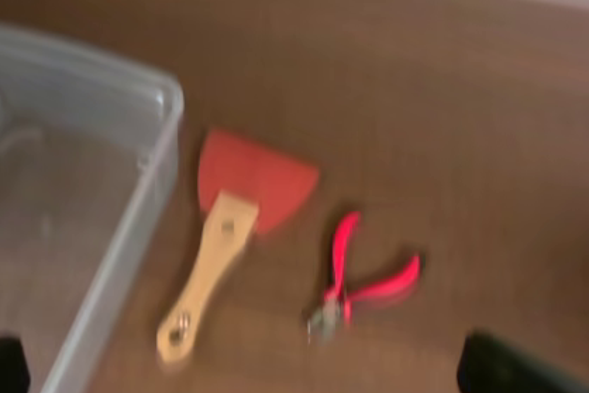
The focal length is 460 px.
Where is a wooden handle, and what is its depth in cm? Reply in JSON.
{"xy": [224, 235], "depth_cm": 35.2}
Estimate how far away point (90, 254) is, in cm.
35.4
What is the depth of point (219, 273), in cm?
34.8
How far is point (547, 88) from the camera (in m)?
0.45
